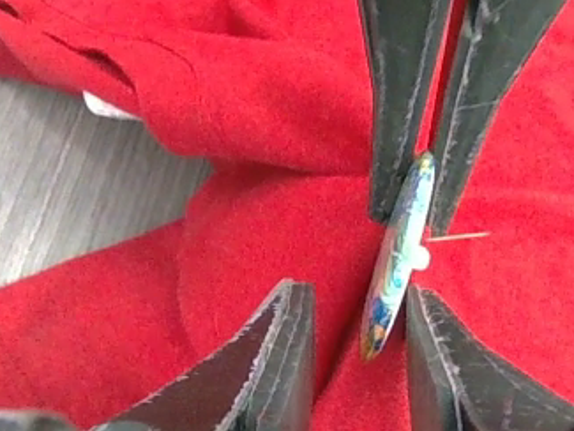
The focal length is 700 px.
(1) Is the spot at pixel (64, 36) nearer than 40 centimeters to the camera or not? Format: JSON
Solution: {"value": true}
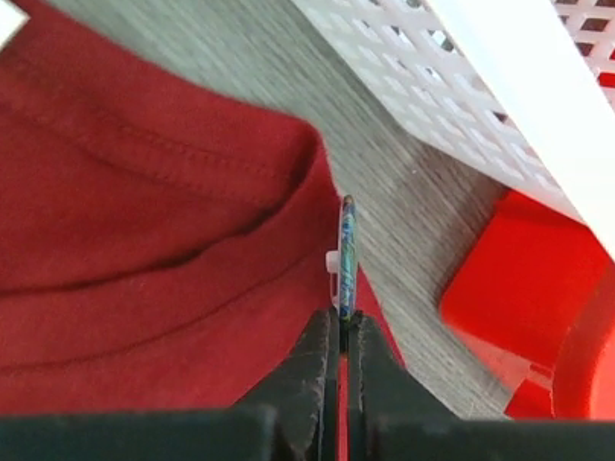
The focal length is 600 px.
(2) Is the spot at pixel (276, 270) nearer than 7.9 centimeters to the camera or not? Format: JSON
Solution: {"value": false}
